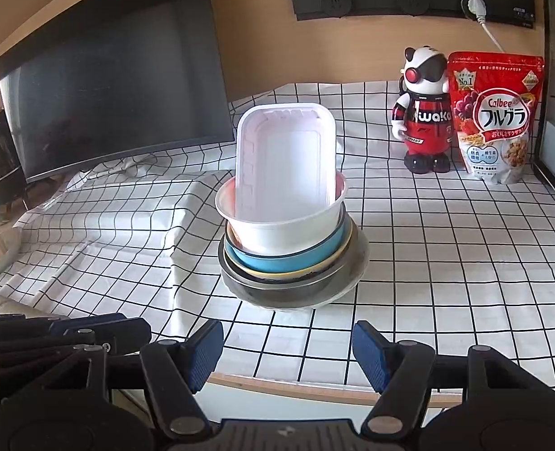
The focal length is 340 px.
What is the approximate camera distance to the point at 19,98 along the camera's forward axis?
2.302 feet

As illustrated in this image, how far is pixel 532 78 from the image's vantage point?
1.464 ft

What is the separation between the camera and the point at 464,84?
18.94 inches

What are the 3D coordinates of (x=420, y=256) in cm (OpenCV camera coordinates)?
(19.8, 4.1, 43.9)

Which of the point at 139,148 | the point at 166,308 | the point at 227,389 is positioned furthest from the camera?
the point at 139,148

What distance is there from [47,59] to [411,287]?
93.3 cm

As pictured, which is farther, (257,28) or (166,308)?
(257,28)

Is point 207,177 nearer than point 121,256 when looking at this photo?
No

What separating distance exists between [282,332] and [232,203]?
162 millimetres

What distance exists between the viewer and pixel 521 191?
0.51 metres

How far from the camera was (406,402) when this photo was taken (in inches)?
2.39

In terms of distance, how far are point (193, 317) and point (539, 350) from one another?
43.1 cm

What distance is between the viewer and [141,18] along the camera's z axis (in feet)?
1.82

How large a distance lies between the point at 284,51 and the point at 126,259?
516 millimetres

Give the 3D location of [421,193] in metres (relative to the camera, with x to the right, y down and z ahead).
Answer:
(0.254, -0.060, 0.556)

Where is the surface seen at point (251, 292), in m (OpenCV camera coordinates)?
(-0.029, 0.075, 0.371)

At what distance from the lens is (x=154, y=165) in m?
0.80

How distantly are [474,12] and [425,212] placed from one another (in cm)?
39.7

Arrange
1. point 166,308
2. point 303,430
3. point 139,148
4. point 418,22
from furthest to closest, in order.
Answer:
1. point 139,148
2. point 418,22
3. point 166,308
4. point 303,430

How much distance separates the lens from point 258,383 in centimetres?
32.3

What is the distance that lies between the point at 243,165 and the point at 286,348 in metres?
0.22

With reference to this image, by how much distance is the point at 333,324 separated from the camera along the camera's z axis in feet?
1.24
